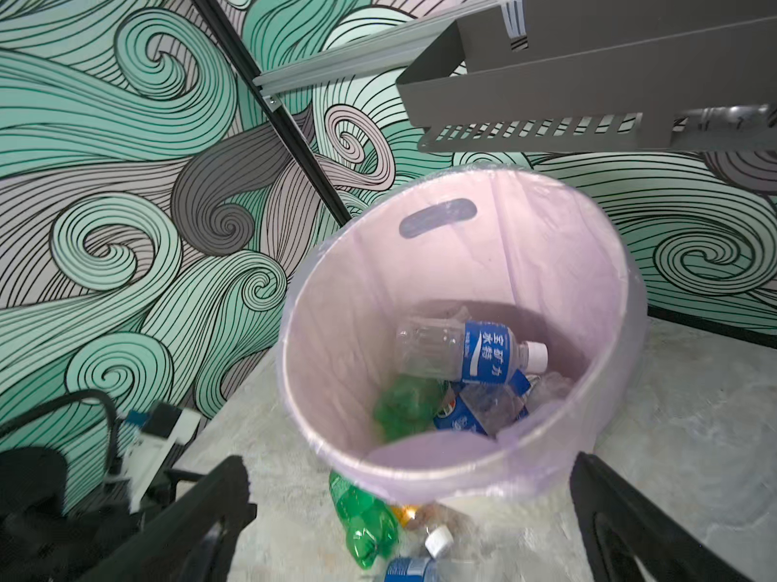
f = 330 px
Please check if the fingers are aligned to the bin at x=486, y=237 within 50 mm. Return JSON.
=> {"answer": false}
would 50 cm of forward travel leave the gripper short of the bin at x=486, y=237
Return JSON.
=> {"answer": false}
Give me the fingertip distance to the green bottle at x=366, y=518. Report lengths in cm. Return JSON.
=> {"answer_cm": 37.7}
